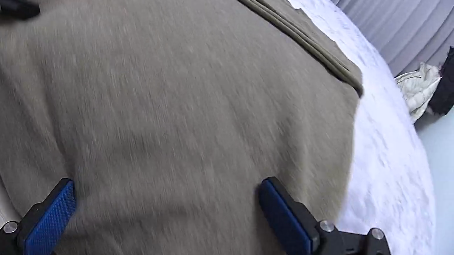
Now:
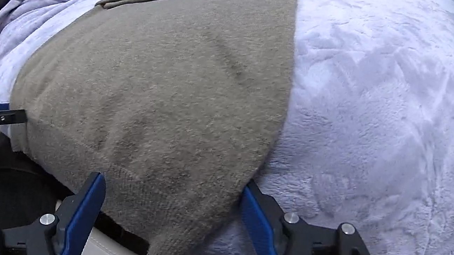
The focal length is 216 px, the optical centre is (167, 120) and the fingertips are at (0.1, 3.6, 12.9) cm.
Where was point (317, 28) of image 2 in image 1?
[360, 184]
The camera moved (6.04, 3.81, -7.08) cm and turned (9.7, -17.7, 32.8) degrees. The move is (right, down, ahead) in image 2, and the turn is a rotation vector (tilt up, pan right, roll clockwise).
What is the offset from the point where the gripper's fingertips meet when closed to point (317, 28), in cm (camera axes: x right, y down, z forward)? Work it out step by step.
Match in image 1: (360, 184)
Lens distortion: too large to triangulate
Depth by eye ≈ 12.6 cm
Right of the camera ≈ 11.6 cm
Down from the camera ≈ -7.0 cm
From the fingertips = (right, down, depth) − fingertips = (11.6, -7.0, 12.6) − (0.1, 3.6, 12.9) = (11.5, -10.6, -0.3) cm
Would closing now pinch that exact spot? no
